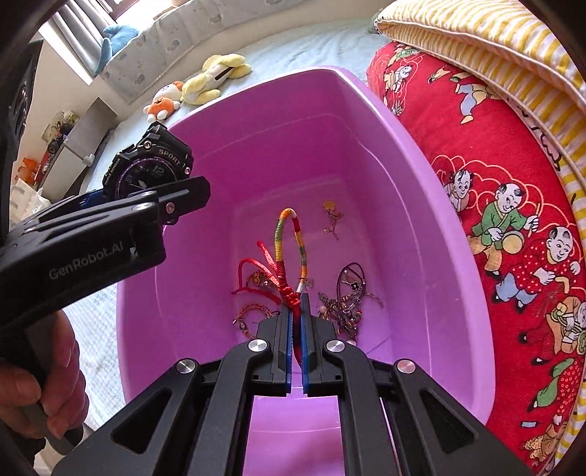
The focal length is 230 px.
| distance camera to point (210, 156) | 27 cm. |
| point (214, 171) distance from lens | 30 cm. |
| point (324, 362) depth estimate | 7 cm. |
